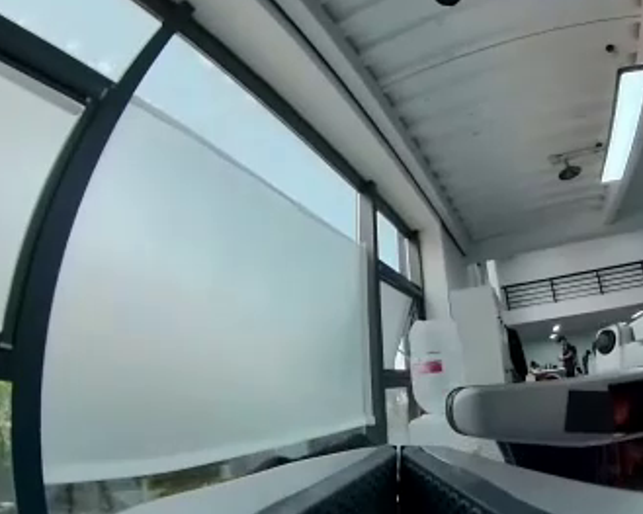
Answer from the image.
Give me the depth of the point at 468,81. A rough figure will do.
1.9 metres
I need the depth offset of the point at 536,86 relative to the red label at 427,366, please. A rough figure will do.
0.4 metres
Find the distance between the ceiling strip light at 626,128 and the camera. A rough figure will do.
1.4 metres
Who is nearer to the camera, the point at 579,301 or the point at 323,257?
The point at 323,257
